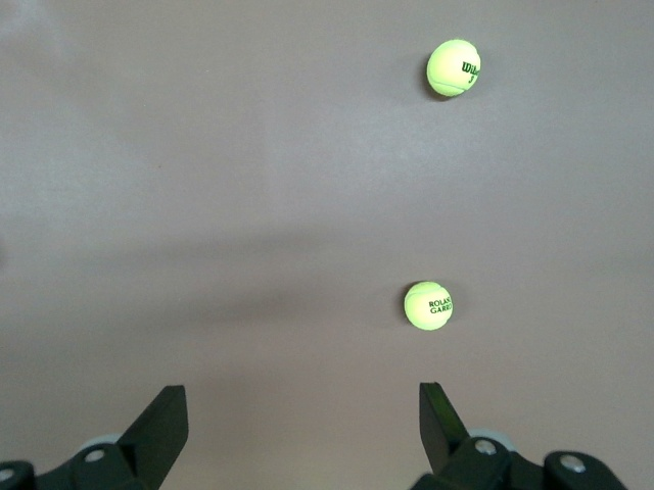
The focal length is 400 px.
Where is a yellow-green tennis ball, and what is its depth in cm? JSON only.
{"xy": [455, 61], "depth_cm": 48.6}
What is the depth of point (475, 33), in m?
0.537
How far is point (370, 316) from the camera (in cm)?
60.5
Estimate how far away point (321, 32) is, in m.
0.540
